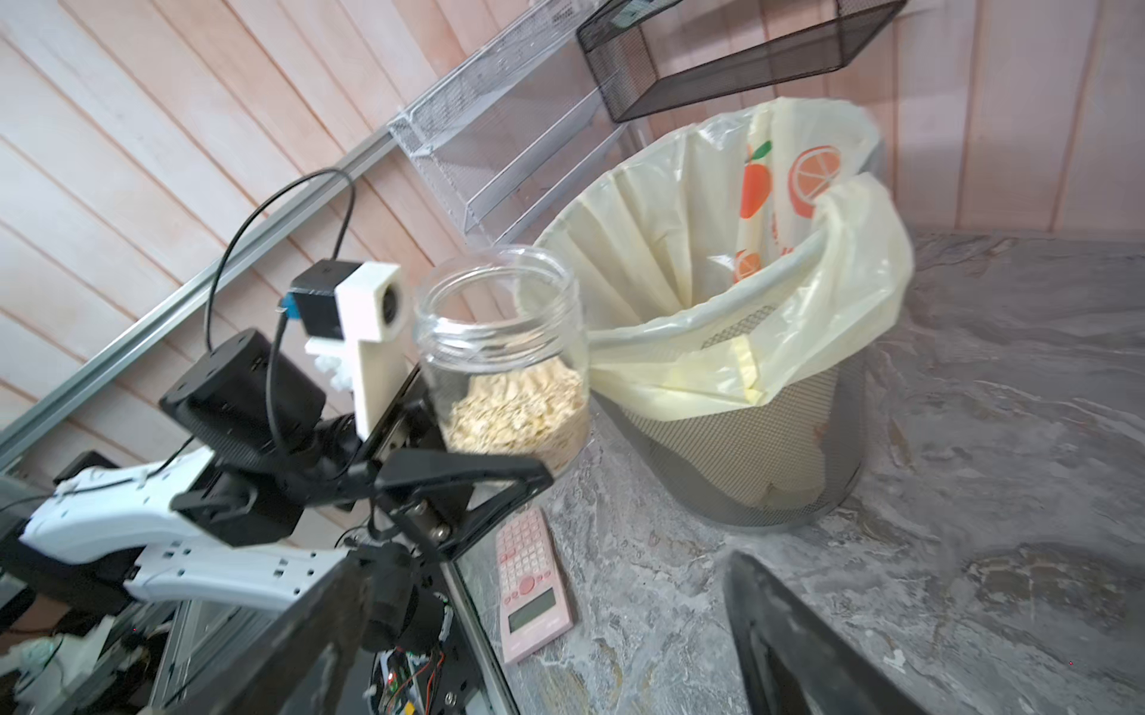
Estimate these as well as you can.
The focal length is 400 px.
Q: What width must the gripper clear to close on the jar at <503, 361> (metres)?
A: 0.081 metres wide.
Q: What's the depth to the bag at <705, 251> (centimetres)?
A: About 42.0 centimetres from the camera.
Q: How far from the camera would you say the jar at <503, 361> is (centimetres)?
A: 17.9 centimetres.
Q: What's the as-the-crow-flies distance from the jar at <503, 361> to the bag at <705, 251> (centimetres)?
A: Approximately 32.1 centimetres.
